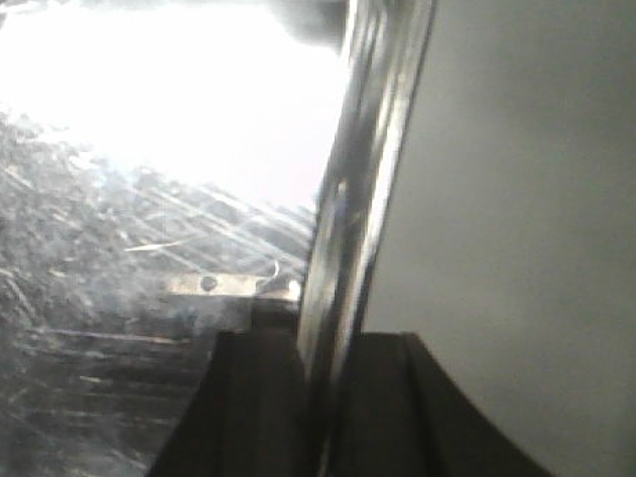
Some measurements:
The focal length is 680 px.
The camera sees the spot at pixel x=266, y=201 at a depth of 15.3 cm.
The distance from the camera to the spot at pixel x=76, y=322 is 15.3 cm.
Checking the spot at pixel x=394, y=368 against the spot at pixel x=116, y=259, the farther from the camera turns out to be the spot at pixel x=116, y=259.
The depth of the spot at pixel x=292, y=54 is 15.0 cm.
